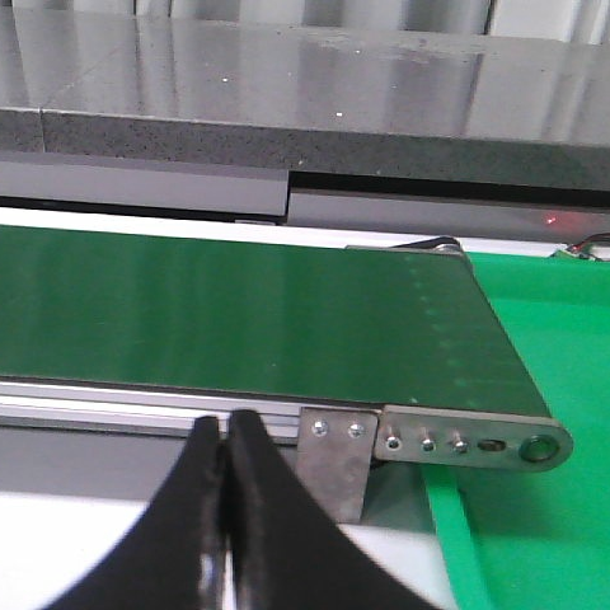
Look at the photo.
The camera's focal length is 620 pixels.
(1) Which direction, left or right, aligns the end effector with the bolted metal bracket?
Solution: right
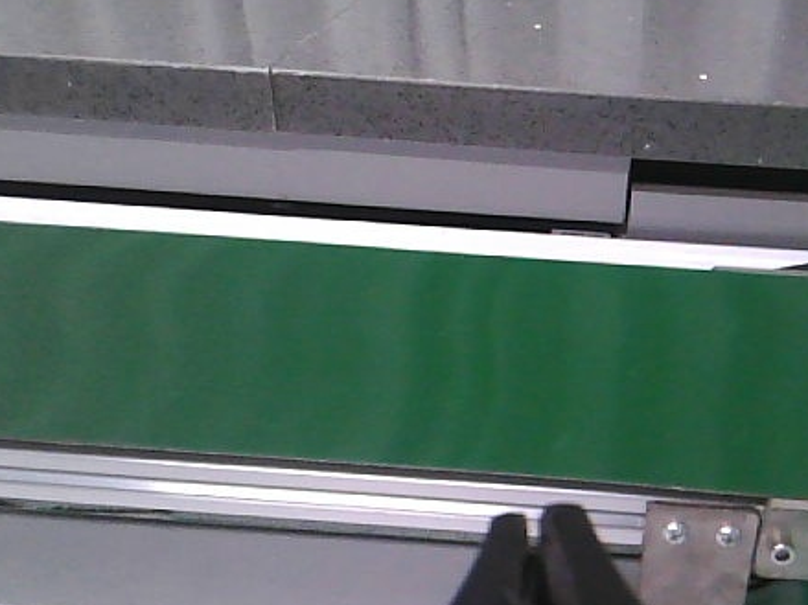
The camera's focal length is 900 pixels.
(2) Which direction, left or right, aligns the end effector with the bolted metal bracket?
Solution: right
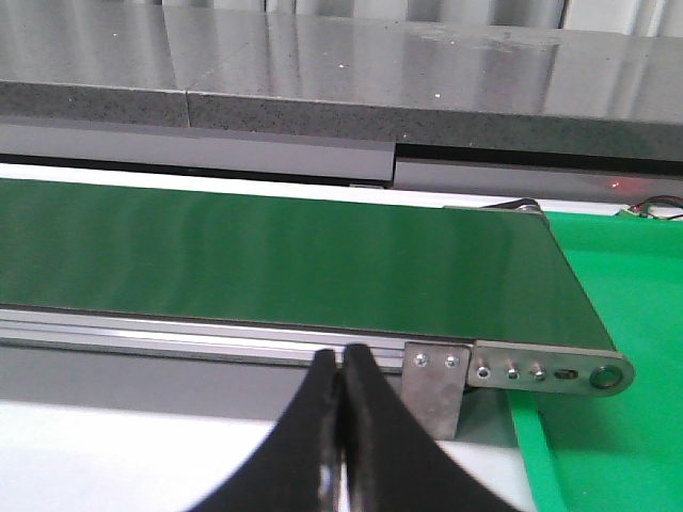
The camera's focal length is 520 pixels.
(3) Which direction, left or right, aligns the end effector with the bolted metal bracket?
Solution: right
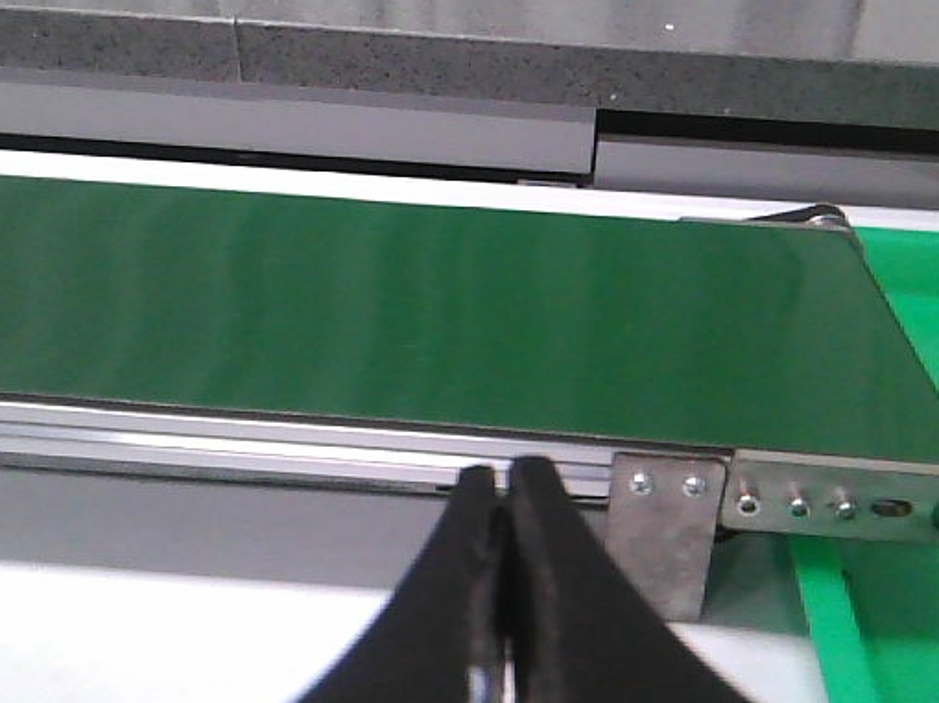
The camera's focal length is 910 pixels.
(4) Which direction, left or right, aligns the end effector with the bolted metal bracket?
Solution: right
